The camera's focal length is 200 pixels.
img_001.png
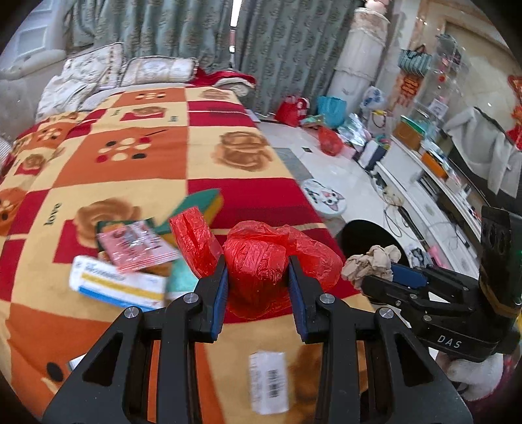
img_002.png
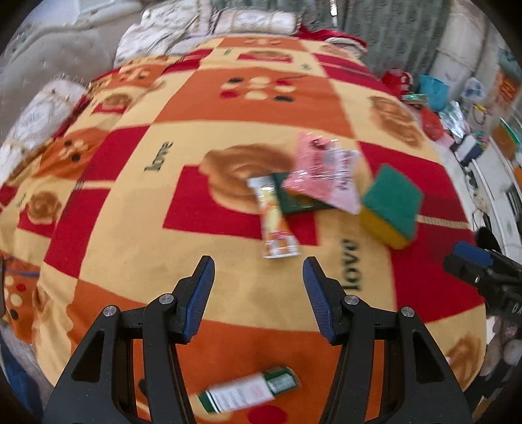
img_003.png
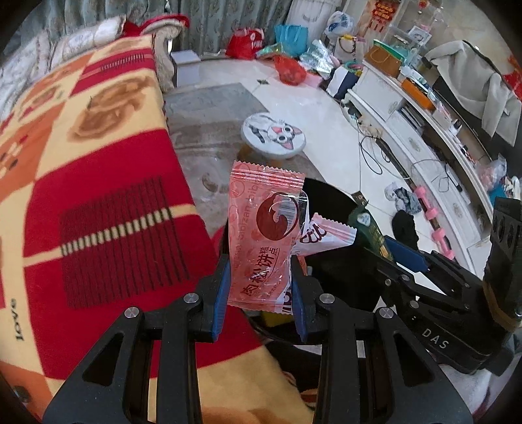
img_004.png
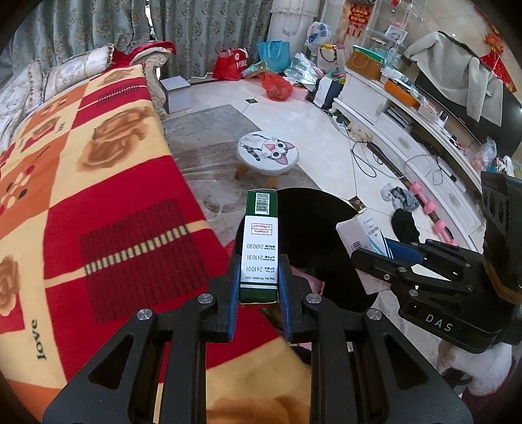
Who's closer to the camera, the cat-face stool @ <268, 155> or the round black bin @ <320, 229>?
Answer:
round black bin
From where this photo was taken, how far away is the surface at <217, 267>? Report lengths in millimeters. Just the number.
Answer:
192
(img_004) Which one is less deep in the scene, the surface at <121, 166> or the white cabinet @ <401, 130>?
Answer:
surface at <121, 166>
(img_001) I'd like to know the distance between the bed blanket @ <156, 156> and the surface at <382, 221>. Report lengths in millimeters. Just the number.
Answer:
1424
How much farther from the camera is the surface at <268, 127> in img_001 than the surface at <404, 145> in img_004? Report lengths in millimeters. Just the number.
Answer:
833
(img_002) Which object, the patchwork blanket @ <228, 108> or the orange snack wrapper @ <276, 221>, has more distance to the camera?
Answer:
patchwork blanket
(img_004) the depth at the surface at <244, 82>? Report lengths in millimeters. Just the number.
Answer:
1690
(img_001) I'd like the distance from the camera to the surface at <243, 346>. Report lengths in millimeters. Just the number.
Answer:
191
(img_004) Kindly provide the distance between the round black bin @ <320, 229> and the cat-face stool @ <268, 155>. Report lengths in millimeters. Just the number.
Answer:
549
